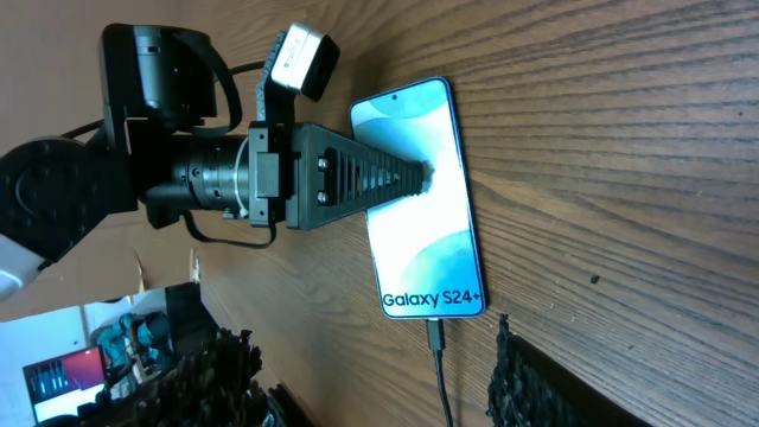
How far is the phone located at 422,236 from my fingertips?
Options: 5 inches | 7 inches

7 inches

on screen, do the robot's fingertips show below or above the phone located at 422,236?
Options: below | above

below

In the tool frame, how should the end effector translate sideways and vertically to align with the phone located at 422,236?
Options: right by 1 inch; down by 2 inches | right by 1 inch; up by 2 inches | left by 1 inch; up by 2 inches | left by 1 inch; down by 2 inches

right by 1 inch; down by 2 inches

